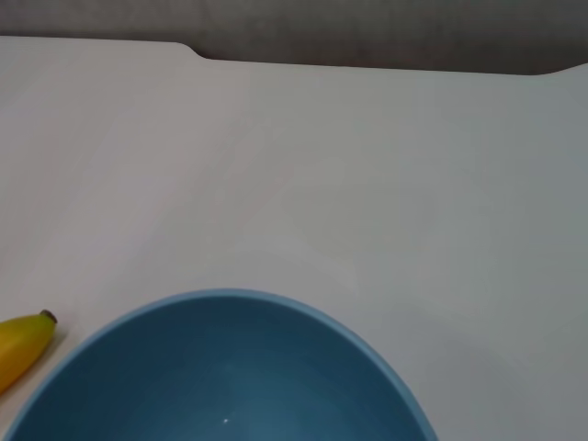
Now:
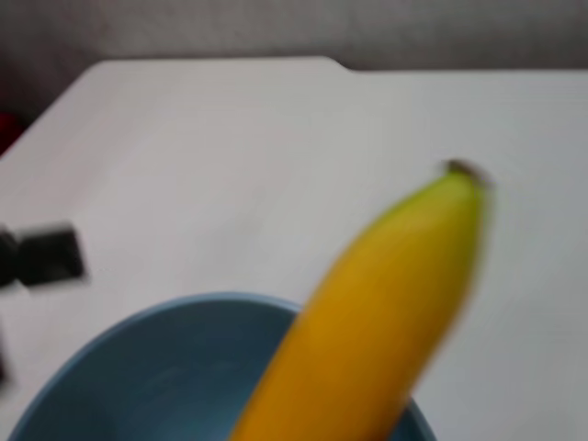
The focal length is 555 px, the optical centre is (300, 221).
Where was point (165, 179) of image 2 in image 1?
[13, 152]
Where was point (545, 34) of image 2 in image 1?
[370, 36]
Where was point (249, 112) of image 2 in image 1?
[103, 90]
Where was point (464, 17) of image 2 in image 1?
[301, 16]
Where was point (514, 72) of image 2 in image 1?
[341, 68]
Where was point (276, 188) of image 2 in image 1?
[120, 163]
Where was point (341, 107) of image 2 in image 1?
[190, 91]
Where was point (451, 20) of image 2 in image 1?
[291, 17]
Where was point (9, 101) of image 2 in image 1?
out of view
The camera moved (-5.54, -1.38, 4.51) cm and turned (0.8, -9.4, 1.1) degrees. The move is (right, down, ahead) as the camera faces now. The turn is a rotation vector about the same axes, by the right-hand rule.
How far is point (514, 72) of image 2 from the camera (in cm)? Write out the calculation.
In image 1: (341, 68)
Lens distortion: small
Corrected for the turn = (341, 68) rotated by (-0.8, 9.4, -1.1) degrees = (431, 71)
Shift in x = 431 − 514 = -83 px
Pixels from centre = 431 − 300 = 131 px
Depth = (focal length × move right − pixels from centre × move ahead) / shift = (555 × (-5.54) − 131 × 4.51) / (-83) = (-3074.7 − 590.81) / (-83) = -3665.51 / (-83) = 44.2 cm
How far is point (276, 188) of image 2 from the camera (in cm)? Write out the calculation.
In image 1: (120, 163)
Lens distortion: small
Corrected for the turn = (120, 163) rotated by (-0.8, 9.4, -1.1) degrees = (216, 175)
Shift in x = 216 − 276 = -60 px
Pixels from centre = 216 − 300 = -84 px
Depth = (focal length × move right − pixels from centre × move ahead) / shift = (555 × (-5.54) − (-84) × 4.51) / (-60) = (-3074.7 − (-378.84)) / (-60) = -2695.86 / (-60) = 44.9 cm
